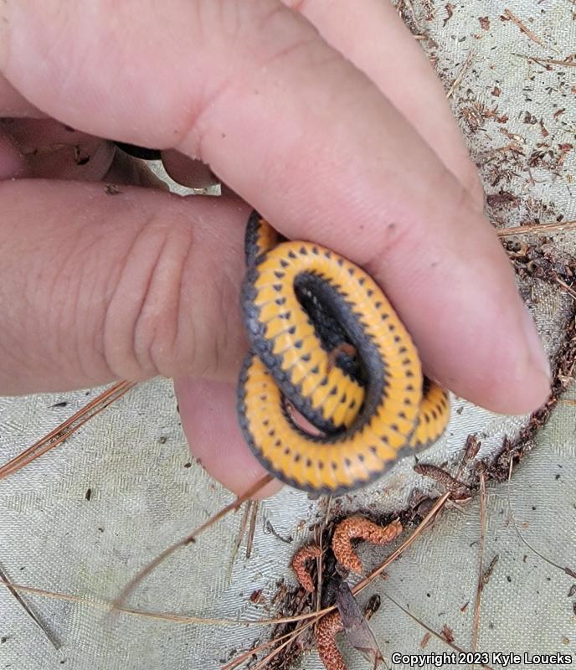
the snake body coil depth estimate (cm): 12.9
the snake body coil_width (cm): 2.4
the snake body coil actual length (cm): 3.7
